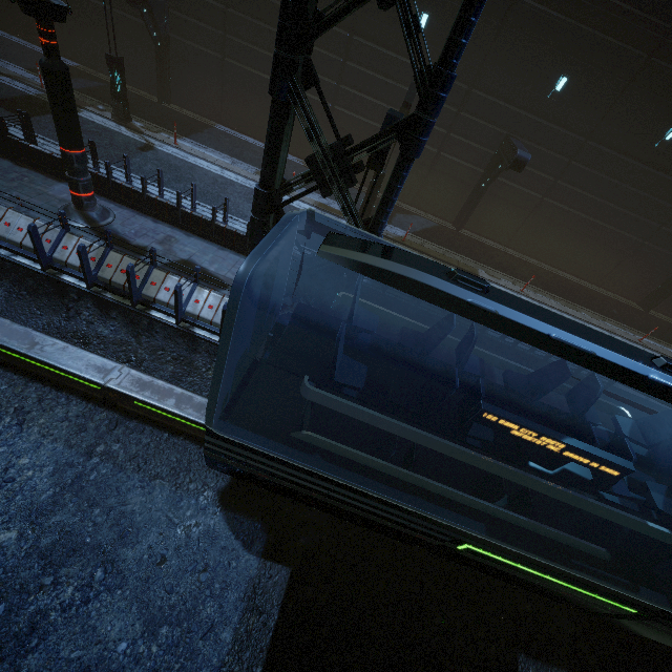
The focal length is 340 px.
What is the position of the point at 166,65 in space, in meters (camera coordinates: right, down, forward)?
(-8.85, -14.11, 17.53)

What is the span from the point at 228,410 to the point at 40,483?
3955 mm

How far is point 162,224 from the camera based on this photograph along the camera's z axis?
11359 millimetres

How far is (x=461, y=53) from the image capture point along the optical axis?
5.18m

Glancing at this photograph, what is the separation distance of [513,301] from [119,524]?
7.89 meters

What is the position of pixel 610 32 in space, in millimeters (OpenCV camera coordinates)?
(10962, -12136, 13414)

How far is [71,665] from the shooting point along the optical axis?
5.14 m

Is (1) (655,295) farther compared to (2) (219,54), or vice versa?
(1) (655,295)

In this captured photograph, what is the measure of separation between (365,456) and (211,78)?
70.0ft

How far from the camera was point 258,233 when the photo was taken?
7875 millimetres

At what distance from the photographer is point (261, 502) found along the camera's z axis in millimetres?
7496

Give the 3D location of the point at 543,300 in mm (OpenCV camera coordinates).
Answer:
(10097, -1713, 16359)

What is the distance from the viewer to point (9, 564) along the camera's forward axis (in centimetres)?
566

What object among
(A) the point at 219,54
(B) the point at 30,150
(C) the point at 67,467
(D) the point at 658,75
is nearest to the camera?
(C) the point at 67,467

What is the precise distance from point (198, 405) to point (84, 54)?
22.9 meters

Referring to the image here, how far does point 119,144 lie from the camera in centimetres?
1409

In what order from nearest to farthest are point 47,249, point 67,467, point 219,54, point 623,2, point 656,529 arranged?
1. point 656,529
2. point 67,467
3. point 47,249
4. point 623,2
5. point 219,54

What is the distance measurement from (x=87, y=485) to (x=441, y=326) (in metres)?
7.49

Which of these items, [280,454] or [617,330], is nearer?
[280,454]

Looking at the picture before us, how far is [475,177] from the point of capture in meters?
17.8

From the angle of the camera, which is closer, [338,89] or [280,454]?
[280,454]

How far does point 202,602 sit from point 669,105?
23.9 meters

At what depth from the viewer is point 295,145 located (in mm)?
19031
